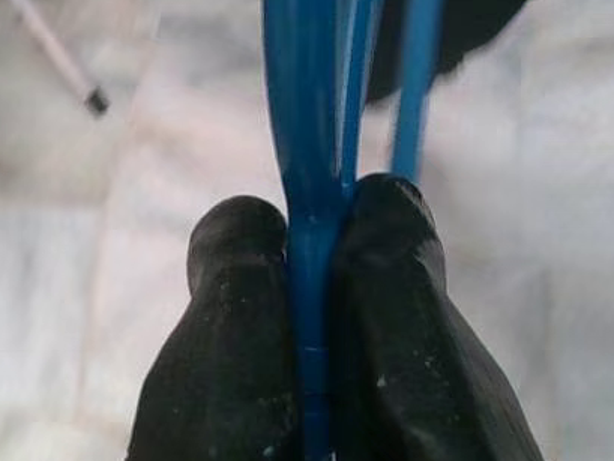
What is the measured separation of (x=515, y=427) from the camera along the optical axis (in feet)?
0.214

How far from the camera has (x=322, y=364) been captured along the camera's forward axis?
7.5 centimetres

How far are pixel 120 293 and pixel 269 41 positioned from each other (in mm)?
753

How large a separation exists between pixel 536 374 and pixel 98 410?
0.509 metres

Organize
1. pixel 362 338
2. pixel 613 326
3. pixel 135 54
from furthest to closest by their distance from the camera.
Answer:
pixel 135 54, pixel 613 326, pixel 362 338

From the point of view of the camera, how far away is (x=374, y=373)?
0.062 metres

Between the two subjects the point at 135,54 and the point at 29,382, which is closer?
the point at 29,382

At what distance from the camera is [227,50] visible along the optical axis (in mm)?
873

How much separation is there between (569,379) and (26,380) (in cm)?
64.6

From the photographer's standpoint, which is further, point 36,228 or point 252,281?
point 36,228

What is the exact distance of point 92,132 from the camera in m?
0.858

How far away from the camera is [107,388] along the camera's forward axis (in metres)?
0.736

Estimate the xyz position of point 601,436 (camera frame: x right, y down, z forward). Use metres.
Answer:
(0.302, 0.211, 0.649)

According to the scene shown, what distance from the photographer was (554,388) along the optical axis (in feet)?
2.200

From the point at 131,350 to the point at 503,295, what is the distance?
1.485ft

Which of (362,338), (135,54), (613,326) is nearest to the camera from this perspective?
(362,338)

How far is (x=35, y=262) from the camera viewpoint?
0.804 metres

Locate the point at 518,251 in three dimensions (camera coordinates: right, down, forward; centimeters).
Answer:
(25.0, 2.5, 73.3)

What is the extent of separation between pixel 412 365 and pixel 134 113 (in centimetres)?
85.9

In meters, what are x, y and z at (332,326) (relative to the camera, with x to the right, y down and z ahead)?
(0.003, 0.012, 0.074)

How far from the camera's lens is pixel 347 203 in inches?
3.32

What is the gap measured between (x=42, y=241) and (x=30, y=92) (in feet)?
0.821

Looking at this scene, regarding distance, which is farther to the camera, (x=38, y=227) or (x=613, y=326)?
(x=38, y=227)
